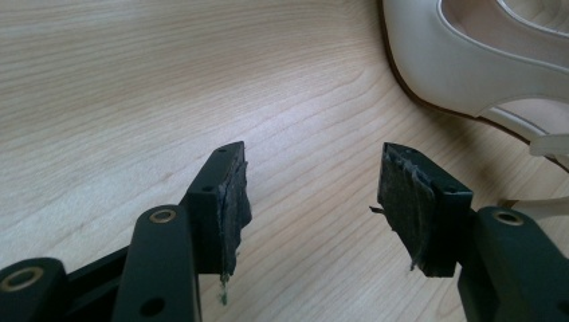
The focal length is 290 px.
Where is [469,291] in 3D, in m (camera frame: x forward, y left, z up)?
(0.069, -0.044, -0.031)

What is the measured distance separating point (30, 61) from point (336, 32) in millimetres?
154

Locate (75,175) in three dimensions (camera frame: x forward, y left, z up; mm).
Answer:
(107, 78, -5)

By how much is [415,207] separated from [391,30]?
0.14 meters

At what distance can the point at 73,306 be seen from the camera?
0.188 feet

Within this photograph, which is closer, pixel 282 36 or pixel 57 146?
pixel 57 146

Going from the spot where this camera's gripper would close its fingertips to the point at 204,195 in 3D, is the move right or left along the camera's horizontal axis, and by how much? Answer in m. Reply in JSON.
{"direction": "left", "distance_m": 0.029}

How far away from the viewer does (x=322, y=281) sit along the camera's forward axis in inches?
5.04

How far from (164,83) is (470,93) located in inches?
6.01

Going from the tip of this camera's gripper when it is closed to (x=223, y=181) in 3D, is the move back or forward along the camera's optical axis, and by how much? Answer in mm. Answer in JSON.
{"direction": "back", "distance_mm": 36}

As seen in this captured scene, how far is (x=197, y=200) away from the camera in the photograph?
71mm

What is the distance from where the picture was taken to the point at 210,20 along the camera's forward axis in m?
0.15

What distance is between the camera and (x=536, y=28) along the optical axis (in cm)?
17.3

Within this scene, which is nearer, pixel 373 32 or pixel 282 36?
pixel 282 36

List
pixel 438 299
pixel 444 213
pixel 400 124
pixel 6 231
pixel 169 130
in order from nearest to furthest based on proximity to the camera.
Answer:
1. pixel 444 213
2. pixel 6 231
3. pixel 169 130
4. pixel 438 299
5. pixel 400 124

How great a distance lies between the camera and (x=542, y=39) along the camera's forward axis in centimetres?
17.1

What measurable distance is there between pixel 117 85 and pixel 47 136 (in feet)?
0.11

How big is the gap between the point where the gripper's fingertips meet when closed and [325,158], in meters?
0.04

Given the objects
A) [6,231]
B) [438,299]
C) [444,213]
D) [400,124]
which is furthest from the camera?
[400,124]

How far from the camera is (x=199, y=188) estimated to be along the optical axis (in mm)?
72

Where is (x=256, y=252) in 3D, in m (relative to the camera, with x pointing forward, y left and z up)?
(0.122, 0.012, -0.038)

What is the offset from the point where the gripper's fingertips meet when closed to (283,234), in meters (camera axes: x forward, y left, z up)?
(0.017, 0.010, -0.030)

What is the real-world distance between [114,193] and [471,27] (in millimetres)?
244

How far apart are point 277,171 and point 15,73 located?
11.0cm

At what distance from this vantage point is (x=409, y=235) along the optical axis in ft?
0.27

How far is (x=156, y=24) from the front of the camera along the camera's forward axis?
0.455 feet

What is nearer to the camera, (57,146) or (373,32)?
(57,146)
